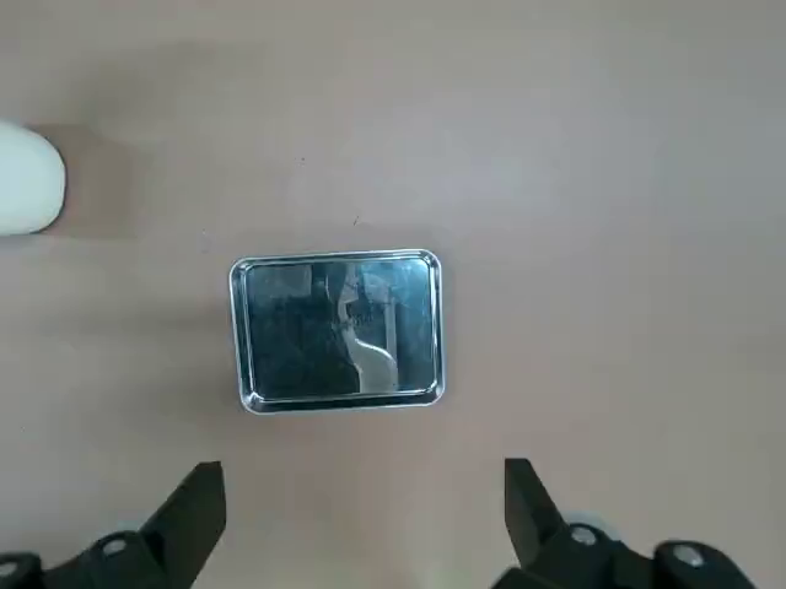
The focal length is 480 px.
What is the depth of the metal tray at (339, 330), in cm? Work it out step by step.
Real span ≈ 26.7 cm
Opposite edges: (235, 336), (441, 325)
Span in the image = √((441 - 235)² + (336 - 325)²) = 206 px
Distance = focal length · real span / span in the image = 480 · 26.7 / 206 = 62.2 cm
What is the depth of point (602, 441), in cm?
65.1
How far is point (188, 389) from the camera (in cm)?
62.8
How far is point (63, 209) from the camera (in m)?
0.593
